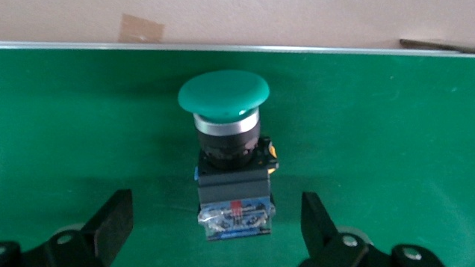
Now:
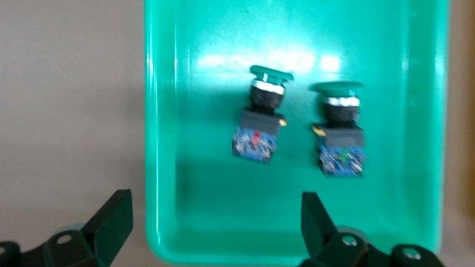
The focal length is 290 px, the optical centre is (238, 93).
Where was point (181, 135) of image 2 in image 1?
out of view
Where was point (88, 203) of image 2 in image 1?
out of view
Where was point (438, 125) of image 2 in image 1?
out of view
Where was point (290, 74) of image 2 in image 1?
out of view
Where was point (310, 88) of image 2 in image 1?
out of view
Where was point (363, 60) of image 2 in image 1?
out of view
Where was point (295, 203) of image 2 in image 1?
out of view
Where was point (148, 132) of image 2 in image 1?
out of view
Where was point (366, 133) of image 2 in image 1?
out of view
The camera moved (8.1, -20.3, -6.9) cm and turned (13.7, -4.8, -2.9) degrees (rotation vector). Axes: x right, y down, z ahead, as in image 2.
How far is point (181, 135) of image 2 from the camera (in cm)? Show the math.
In image 1: out of view, so can't triangulate
Estimated depth: about 27.3 cm
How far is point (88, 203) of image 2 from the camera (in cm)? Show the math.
In image 1: out of view, so can't triangulate
Estimated depth: about 27.6 cm
